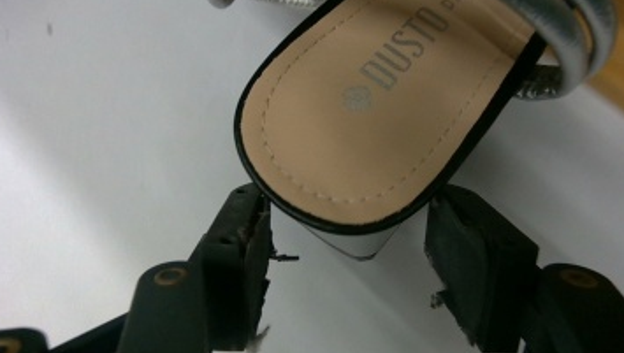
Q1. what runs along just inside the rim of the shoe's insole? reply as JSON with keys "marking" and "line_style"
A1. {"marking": "stitching", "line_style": "dashed"}

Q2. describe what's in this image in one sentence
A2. A sandal with a tan insole, black edge and silvery straps is seen from above on a white surface, with its heel end between two black gripper fingers.

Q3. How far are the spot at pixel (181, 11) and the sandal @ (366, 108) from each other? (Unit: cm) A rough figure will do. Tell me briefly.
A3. Best guess: 13 centimeters.

